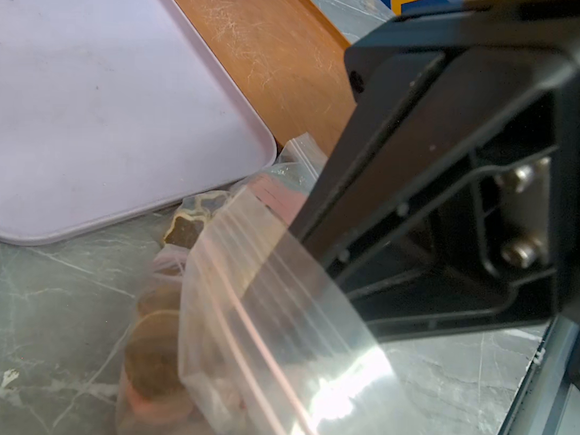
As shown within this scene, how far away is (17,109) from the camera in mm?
219

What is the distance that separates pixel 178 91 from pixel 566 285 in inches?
11.33

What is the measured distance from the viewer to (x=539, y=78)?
0.08m

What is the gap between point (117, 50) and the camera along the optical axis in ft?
0.97

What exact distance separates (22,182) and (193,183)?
106 millimetres

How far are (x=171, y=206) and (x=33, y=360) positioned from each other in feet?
0.38

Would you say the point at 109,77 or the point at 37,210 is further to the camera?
the point at 109,77

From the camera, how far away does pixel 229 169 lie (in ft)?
0.92

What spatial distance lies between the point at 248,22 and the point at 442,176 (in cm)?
40.2

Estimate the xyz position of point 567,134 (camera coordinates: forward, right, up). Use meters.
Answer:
(0.079, 0.054, 0.015)

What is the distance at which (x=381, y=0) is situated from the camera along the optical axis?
76.0cm

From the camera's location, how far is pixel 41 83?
24.0cm

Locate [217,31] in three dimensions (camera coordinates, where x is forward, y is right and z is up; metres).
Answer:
(0.382, -0.079, 0.185)

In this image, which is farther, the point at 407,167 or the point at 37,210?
the point at 37,210

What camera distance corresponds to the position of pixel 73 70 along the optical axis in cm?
26.0

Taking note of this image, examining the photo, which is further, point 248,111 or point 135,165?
point 248,111

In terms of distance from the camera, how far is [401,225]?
3.42 inches

